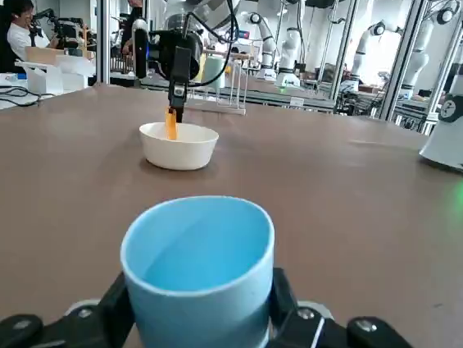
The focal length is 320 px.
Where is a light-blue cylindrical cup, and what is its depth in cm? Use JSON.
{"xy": [198, 254], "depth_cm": 16.1}
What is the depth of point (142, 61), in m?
0.50
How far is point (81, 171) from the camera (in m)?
0.41
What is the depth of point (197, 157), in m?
0.45
